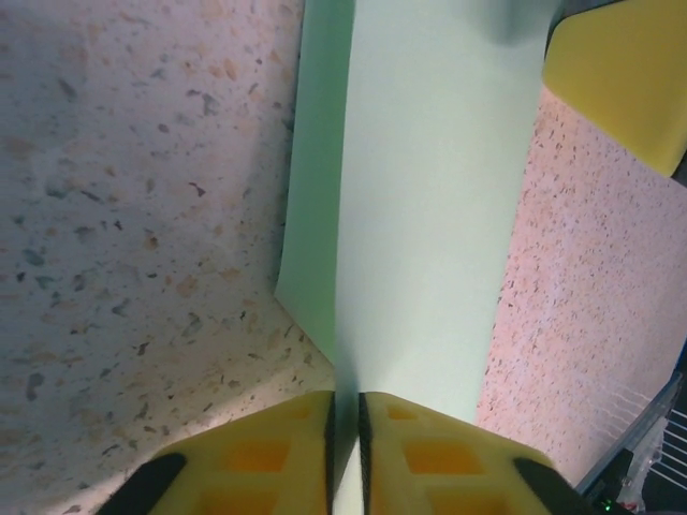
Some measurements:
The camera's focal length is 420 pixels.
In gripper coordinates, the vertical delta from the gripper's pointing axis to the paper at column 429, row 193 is 3.6 centimeters up.
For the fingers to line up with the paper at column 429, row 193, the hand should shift 2.2 centimeters right.
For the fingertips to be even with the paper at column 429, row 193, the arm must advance 4.4 centimeters.
